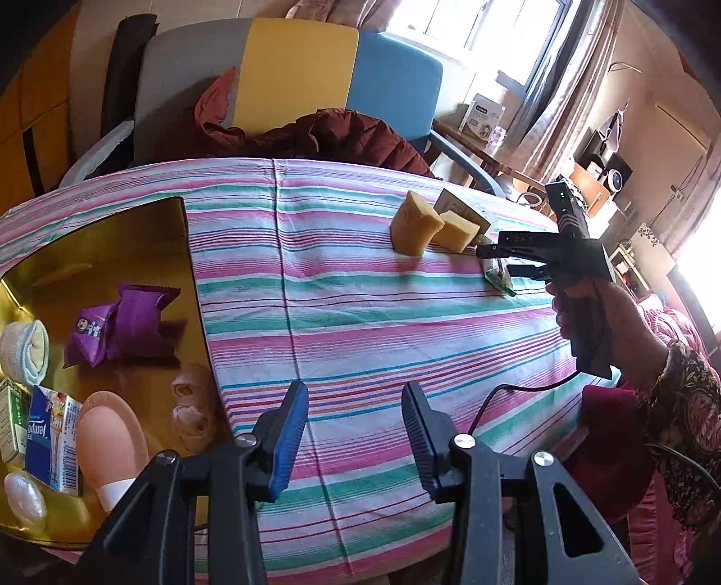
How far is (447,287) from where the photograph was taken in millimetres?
311

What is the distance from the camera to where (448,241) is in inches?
14.10

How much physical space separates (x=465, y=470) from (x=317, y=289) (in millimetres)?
211

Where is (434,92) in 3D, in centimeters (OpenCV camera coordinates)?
(31.8, -88.3, 80.7)

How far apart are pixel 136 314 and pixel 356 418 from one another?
17.4 centimetres

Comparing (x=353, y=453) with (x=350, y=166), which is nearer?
(x=353, y=453)

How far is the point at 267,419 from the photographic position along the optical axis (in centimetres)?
9.0

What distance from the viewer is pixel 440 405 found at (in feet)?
0.684

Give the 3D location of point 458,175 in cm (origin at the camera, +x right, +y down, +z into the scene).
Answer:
(67.1, -89.4, 153.4)

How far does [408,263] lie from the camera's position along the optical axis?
0.316m

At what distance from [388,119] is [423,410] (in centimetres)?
107.4

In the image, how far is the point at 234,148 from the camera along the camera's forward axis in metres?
0.537

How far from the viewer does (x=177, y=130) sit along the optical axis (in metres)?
0.521

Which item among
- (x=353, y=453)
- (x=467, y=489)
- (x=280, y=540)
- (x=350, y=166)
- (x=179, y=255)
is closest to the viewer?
(x=467, y=489)

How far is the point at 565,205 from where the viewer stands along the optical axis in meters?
0.217

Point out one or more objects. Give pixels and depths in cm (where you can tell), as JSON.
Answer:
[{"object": "blue tissue pack", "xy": [49, 443]}, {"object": "gold tray", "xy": [136, 235], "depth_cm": 21.5}, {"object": "rolled white cloth", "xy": [24, 349]}, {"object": "bright window", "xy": [490, 31]}, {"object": "maroon jacket", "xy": [314, 138], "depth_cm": 54.9}]

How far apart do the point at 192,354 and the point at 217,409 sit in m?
0.072
